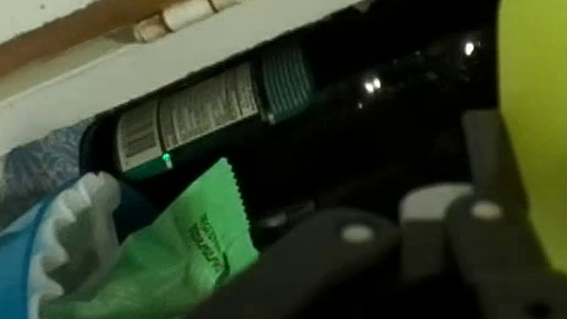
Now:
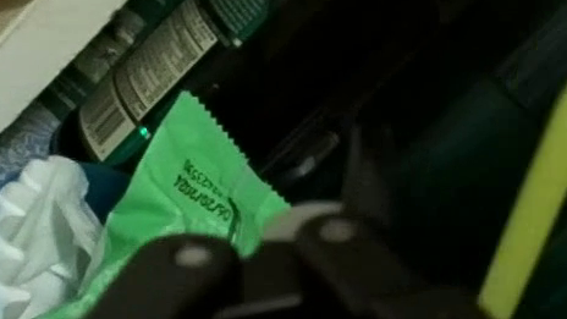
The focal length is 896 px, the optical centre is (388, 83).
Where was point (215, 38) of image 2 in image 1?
[256, 109]
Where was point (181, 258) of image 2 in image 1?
on the gripper
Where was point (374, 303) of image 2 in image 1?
on the gripper
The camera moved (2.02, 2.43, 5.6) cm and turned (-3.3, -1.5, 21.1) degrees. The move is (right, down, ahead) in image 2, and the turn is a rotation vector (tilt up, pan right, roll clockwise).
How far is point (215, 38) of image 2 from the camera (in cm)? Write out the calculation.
Same point in image 1: (256, 109)
Lens distortion: small
With the camera's turn undone = (256, 109) rotated by (3.3, 1.5, -21.1) degrees = (288, 100)
Parallax in x = 288 - 215 = 73 px
Pixels from centre = 288 - 388 = -100 px
Depth = (focal length × move right - pixels from centre × move ahead) / parallax = (896 × 2.02 - (-100) × 5.6) / 73 = (1809.92 - (-560)) / 73 = 2369.92 / 73 = 32.5 cm
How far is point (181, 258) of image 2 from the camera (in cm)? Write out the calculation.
Same point in image 1: it moves with the camera, so can't triangulate
Depth by eye ≈ 11.2 cm
